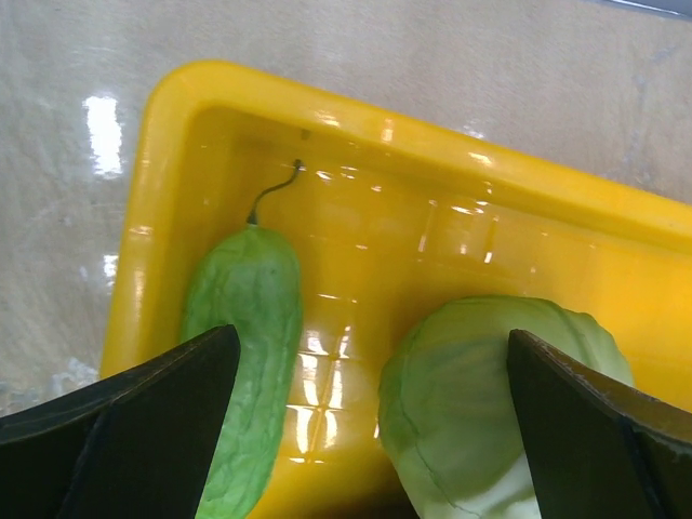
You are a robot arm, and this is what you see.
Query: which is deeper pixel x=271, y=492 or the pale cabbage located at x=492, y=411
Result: pixel x=271, y=492
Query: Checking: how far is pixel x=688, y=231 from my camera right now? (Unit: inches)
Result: 6.1 in
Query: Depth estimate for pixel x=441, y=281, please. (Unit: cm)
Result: 21.2 cm
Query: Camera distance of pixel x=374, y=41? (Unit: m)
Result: 0.190 m
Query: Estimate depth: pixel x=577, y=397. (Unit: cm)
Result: 8.8 cm
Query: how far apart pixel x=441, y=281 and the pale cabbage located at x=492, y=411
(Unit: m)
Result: 0.082 m
